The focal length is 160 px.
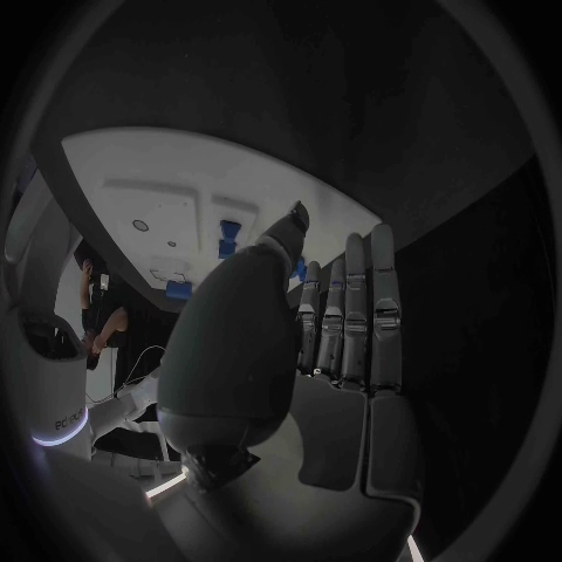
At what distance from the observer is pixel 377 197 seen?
16.1 cm

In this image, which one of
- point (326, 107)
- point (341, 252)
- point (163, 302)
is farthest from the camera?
point (163, 302)

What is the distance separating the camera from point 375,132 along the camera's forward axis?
10.0cm

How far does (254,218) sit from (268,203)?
0.065ft

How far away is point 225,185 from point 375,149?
14.3 centimetres

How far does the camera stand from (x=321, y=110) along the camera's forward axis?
90 millimetres

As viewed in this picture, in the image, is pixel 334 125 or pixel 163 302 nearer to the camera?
pixel 334 125

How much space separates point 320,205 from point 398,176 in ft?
0.32

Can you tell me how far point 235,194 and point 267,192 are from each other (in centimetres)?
3.1

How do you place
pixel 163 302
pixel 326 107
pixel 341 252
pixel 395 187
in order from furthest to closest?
pixel 163 302 > pixel 341 252 > pixel 395 187 > pixel 326 107

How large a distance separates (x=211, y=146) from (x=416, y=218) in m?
0.27

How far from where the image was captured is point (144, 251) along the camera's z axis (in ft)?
0.65

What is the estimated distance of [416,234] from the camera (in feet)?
0.71

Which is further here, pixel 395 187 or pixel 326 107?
pixel 395 187

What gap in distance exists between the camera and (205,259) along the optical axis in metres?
0.25

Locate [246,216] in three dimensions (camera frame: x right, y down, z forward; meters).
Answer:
(-0.038, -0.055, 0.159)

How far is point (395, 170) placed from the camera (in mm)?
128

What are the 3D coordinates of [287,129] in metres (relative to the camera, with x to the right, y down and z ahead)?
(0.003, -0.095, 0.102)

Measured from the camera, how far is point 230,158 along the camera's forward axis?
11.1cm

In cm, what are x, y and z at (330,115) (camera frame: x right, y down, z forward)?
(3.6, -10.2, 9.3)

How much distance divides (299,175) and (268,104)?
56 millimetres

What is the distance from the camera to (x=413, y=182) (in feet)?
0.45

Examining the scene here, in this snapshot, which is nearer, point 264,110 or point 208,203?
point 264,110
